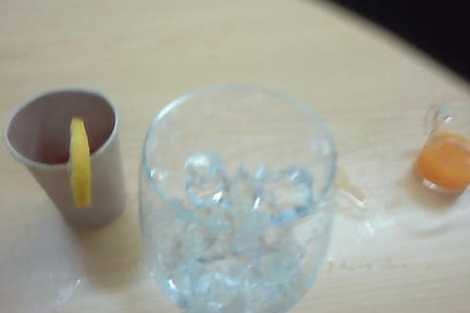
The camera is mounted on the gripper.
(1) The beige-brown paper cup at [37, 136] — how long is it, in mm? Digits only.
Solution: 103
